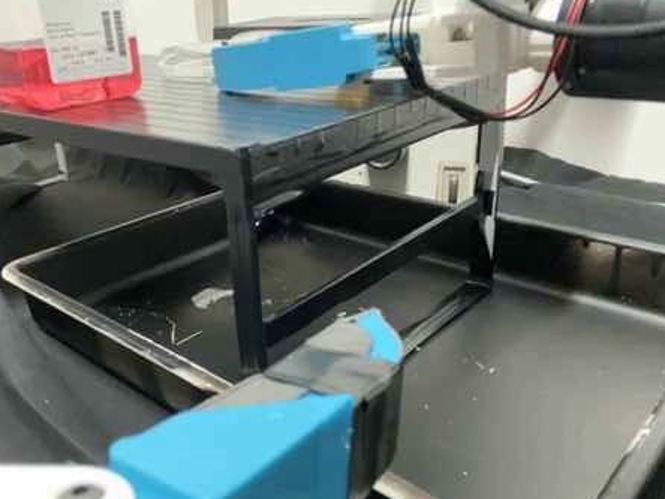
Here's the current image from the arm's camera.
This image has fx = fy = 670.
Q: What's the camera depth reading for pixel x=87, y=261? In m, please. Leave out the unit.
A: 0.470
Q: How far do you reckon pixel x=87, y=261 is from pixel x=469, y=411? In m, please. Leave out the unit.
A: 0.283
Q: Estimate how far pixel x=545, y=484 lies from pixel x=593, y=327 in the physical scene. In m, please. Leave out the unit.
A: 0.152
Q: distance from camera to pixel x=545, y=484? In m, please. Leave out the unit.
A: 0.304
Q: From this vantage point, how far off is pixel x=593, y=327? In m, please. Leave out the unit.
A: 0.429
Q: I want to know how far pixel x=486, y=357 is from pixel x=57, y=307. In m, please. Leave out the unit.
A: 0.256
